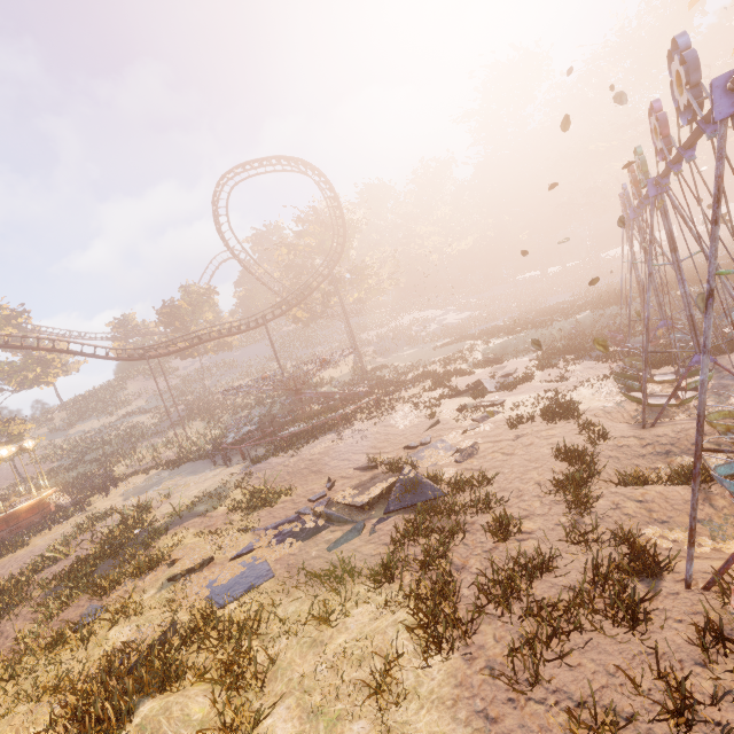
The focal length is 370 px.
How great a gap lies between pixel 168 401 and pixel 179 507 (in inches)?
1827

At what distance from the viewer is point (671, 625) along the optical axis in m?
4.75

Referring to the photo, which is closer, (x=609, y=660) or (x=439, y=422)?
(x=609, y=660)

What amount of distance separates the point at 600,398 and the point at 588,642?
36.4 feet

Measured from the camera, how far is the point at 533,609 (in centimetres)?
540

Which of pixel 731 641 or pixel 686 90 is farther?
pixel 686 90

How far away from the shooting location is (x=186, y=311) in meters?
49.7

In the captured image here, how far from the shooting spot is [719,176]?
4055 mm

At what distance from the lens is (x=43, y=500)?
79.6 feet

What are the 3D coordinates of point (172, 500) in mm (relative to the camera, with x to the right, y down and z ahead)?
(-9319, 6405, 17594)

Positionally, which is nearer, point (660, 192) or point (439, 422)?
point (660, 192)

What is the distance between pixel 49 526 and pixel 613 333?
102 ft

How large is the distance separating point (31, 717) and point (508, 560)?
836cm

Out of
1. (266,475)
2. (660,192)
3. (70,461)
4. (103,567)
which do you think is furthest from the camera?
(70,461)

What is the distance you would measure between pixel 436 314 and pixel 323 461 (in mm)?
54317

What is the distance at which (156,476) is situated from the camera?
2531 centimetres

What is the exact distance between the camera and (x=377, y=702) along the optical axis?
4.93 meters

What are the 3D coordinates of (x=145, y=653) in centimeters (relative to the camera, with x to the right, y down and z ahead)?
(-430, 554, 711)

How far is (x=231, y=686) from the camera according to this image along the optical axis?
604 cm

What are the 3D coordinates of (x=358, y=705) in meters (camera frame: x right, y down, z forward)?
(-0.12, 4.68, 5.07)

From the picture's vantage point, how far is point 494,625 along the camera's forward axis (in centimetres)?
564

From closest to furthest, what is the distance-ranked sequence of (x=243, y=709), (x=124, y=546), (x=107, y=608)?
(x=243, y=709) → (x=107, y=608) → (x=124, y=546)

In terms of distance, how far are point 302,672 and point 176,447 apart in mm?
28674
